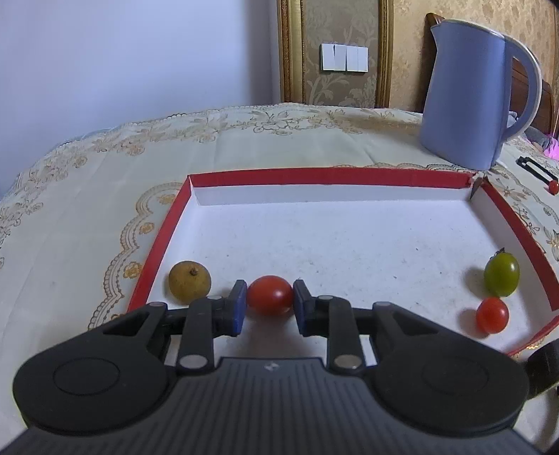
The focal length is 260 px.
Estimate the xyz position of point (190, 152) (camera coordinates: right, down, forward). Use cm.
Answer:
(-12.4, -10.4, 34.6)

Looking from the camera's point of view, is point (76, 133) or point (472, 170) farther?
point (76, 133)

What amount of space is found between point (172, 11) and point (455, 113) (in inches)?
30.30

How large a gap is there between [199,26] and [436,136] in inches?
27.64

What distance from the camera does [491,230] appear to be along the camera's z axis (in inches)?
8.09

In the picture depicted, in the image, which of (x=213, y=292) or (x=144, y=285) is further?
(x=213, y=292)

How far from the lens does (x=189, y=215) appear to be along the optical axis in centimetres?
22.2

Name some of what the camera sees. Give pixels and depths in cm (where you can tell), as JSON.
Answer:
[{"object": "green tomato", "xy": [502, 269]}, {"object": "red tray", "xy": [328, 173], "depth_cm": 23.2}, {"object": "brown longan", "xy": [189, 281], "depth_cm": 15.3}, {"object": "small red tomato", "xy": [491, 315]}]

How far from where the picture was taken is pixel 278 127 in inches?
16.09

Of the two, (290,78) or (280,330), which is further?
(290,78)

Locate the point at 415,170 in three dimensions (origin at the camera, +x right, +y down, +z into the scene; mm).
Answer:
(134, -55, 231)

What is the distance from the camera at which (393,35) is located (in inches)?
26.96

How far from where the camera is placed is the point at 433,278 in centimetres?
17.5

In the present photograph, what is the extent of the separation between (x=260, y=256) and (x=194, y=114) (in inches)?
16.53

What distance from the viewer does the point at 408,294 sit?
0.17 metres

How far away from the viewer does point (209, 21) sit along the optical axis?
585mm

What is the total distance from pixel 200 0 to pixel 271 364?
2.861 feet

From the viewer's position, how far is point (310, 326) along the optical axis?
0.10 meters
